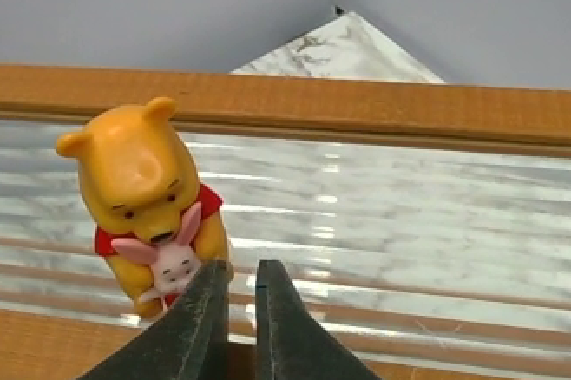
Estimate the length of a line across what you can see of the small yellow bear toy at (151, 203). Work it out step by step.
Physical span ≈ 2.2 cm
Endpoints: (98, 229), (199, 181)
Apparent span = √((199 - 98)² + (229 - 181)²) = 112 px
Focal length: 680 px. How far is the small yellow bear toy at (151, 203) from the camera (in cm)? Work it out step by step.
Distance = focal length · physical span / apparent span = 680 · 2.2 / 112 = 13.4 cm
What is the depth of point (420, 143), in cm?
18.1
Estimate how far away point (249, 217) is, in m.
0.18
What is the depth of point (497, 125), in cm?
17.6
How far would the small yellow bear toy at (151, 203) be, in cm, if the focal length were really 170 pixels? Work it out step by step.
Distance = focal length · physical span / apparent span = 170 · 2.2 / 112 = 3.3 cm
